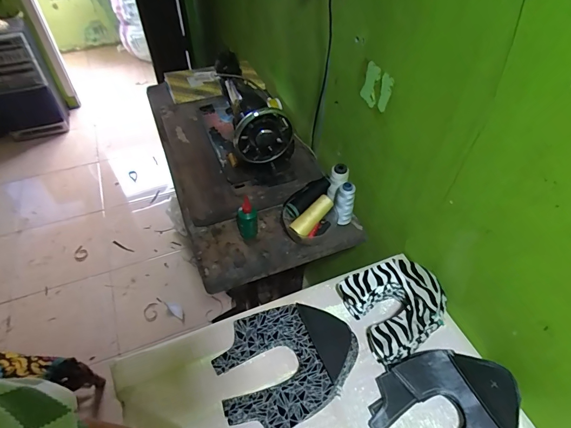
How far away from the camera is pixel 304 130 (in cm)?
116.3

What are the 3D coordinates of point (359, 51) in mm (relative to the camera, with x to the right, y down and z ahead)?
(149, -327, 720)

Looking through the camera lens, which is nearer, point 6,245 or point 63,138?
point 6,245

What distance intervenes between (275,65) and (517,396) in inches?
44.35

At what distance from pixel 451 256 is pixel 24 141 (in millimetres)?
2367

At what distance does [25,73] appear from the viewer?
183.0cm

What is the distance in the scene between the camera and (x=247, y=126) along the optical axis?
29.63 inches

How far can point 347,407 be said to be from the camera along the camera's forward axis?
23.55 inches

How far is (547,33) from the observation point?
39.0 centimetres

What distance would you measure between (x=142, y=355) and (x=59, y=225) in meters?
1.401

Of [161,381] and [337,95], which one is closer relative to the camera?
[161,381]

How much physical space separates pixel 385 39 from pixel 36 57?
2.032 m

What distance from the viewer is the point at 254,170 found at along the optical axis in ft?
3.025

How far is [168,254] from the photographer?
167.5 cm

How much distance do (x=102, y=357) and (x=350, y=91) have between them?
1298 millimetres

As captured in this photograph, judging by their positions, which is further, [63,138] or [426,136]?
[63,138]

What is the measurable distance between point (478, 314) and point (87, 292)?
149.8cm

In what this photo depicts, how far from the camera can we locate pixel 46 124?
6.825 feet

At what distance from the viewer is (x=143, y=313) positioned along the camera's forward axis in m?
1.469

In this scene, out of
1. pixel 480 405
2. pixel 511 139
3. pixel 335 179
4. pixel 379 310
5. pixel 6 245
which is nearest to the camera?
pixel 511 139

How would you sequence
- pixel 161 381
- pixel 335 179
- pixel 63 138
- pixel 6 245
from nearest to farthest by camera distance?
pixel 161 381, pixel 335 179, pixel 6 245, pixel 63 138

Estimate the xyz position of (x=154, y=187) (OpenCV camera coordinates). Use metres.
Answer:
(-0.725, -0.145, 1.984)

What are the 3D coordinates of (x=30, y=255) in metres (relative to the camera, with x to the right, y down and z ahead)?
(-1.141, 0.187, 1.604)
